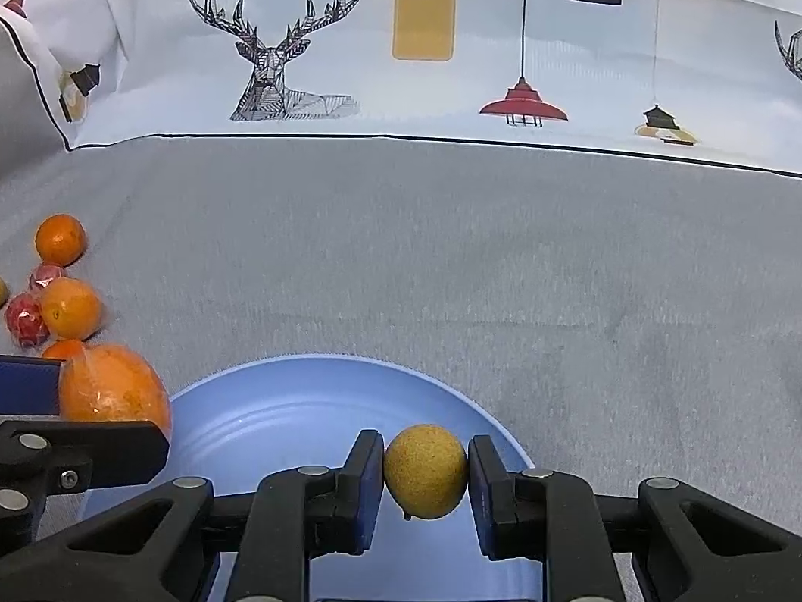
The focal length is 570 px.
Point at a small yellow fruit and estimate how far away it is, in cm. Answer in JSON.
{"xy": [425, 471], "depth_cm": 12.4}
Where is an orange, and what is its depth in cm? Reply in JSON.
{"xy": [115, 386], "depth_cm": 15.3}
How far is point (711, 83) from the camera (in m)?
0.511
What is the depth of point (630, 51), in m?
0.509
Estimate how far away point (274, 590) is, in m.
0.061
